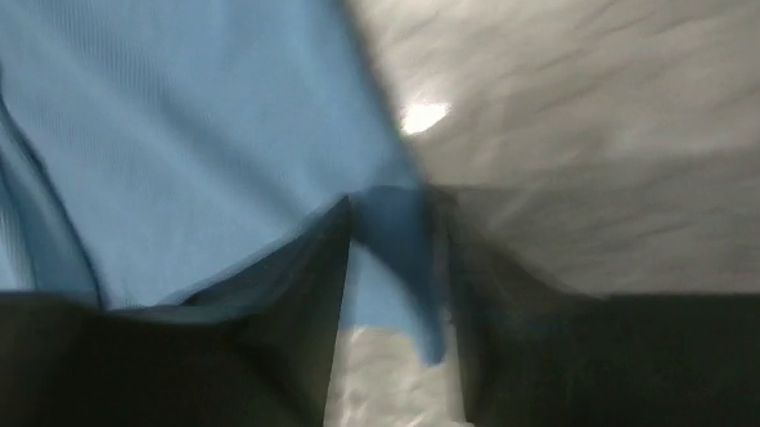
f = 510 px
Estimate how far the fabric near (189,103) sits to the left or right of the gripper tips.
Answer:
7.4 cm to the left
Tell me how much farther the gripper must advance to line up with the fabric near (189,103).
Answer:
Around 4.2 cm
